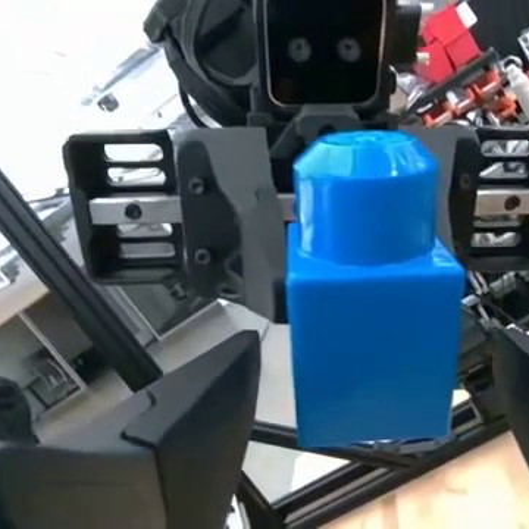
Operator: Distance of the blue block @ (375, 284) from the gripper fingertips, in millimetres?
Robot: ~30mm
